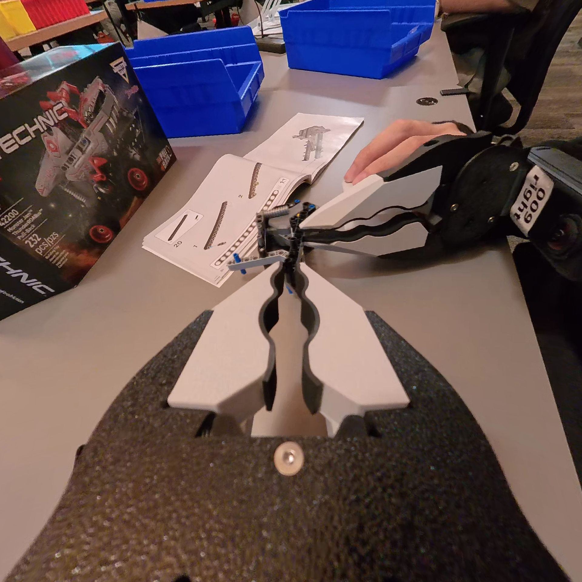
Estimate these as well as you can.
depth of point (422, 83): 49.5cm
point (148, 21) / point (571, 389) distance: 385.6cm
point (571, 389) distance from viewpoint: 16.6cm
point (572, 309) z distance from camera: 18.9cm
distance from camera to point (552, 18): 70.1cm
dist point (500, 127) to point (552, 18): 29.2cm
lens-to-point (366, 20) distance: 47.2cm
